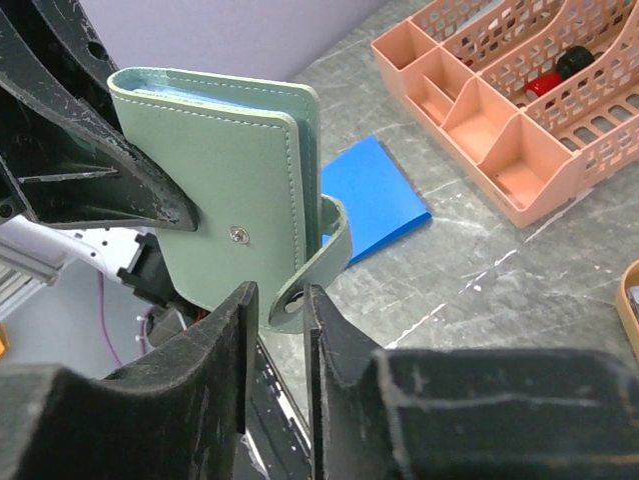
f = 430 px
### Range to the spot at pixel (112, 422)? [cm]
4.3

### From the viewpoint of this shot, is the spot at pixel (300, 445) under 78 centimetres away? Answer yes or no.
Yes

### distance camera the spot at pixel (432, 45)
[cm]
59.7

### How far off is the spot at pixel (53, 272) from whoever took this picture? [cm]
78.8

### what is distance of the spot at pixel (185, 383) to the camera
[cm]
6.3

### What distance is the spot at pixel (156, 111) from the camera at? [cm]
14.1

